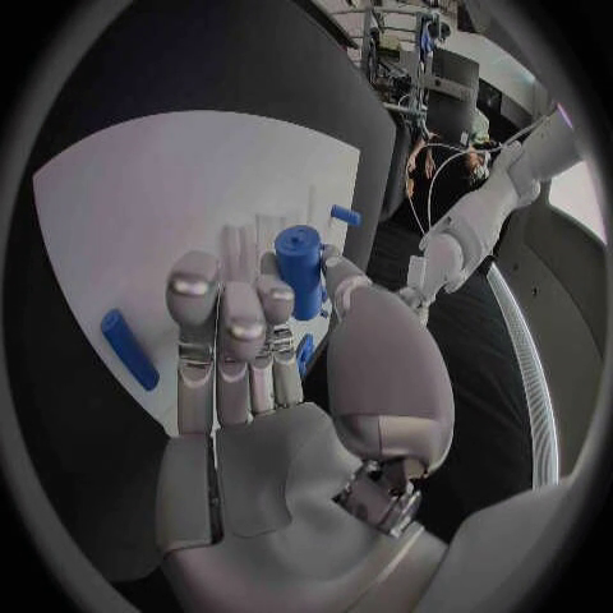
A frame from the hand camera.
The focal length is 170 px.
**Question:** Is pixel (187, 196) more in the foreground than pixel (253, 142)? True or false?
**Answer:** True

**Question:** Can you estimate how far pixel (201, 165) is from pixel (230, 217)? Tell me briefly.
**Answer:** It comes to 1.6 inches.

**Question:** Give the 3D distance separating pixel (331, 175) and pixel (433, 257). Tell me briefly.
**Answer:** Approximately 9.0 inches.

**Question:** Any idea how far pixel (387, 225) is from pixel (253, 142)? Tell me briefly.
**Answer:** Best guess: 105.3 inches.

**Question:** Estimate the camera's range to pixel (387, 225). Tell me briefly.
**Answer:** Looks like 90.3 inches.

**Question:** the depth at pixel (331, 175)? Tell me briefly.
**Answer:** About 8.5 inches from the camera.

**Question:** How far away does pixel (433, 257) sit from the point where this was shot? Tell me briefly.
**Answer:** Approximately 10.6 inches.

